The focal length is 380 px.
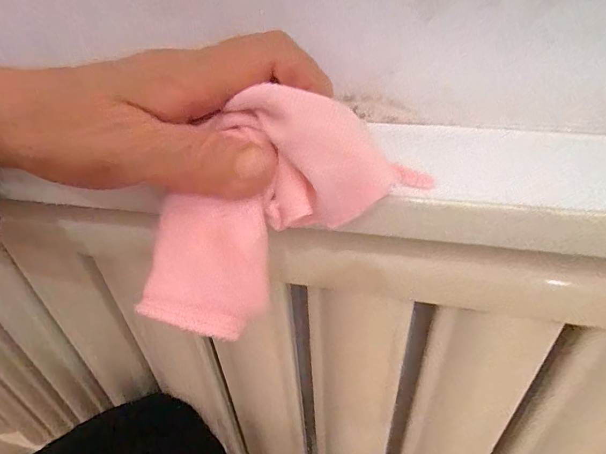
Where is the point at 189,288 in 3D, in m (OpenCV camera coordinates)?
(-0.044, 0.024, 0.147)

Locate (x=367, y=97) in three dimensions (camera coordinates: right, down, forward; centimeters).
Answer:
(3.6, -7.3, 21.2)

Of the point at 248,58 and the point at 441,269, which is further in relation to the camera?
the point at 441,269

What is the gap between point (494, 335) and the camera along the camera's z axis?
0.767 ft

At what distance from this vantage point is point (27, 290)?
0.330m

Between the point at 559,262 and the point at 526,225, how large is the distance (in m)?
0.055

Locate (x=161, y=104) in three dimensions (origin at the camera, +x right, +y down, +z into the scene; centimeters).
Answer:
(-5.3, -4.6, 14.3)

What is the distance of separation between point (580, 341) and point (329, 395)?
0.200 meters

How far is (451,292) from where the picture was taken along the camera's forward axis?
0.205m

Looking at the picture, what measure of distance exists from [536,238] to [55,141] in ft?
0.588

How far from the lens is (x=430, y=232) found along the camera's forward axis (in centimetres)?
15.3

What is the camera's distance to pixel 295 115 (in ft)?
0.437

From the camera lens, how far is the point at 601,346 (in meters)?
0.218

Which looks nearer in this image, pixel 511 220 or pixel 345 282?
pixel 511 220

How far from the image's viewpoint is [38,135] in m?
0.136

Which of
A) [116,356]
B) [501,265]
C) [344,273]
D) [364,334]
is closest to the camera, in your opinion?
[501,265]

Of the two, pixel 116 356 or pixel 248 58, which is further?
pixel 116 356

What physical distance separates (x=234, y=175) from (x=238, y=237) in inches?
1.03

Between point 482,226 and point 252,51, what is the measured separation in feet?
0.363

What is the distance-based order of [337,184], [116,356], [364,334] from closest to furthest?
[337,184] → [364,334] → [116,356]

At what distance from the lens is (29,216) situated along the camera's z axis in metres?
0.254

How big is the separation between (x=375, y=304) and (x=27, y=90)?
0.201 meters

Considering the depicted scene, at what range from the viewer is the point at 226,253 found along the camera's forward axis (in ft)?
0.494
